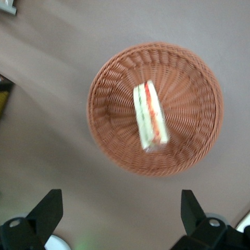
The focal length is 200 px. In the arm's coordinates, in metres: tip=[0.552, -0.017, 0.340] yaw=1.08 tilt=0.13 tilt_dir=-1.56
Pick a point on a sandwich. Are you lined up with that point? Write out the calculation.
Sandwich: at (151, 117)
Spot straight below the gripper: (145, 127)
Error right in the picture ~ 0.011 m
Error up in the picture ~ 0.018 m
Picture right, in the arm's axes = (cos(yaw), sin(yaw)) = (cos(1.08), sin(1.08)) = (0.471, 0.882)
Picture up, in the arm's axes = (-sin(yaw), cos(yaw)) = (-0.882, 0.471)
Move = error right * picture right + error up * picture up = 0.011 * (0.471, 0.882) + 0.018 * (-0.882, 0.471) = (-0.011, 0.018) m
New position = tip + move = (0.552, -0.017) + (-0.011, 0.018) = (0.541, 0.001) m
Length of the move = sqrt((-0.011)**2 + 0.018**2) = 0.021 m
Lined up (within 0.02 m)? 0.021 >= 0.02, so no
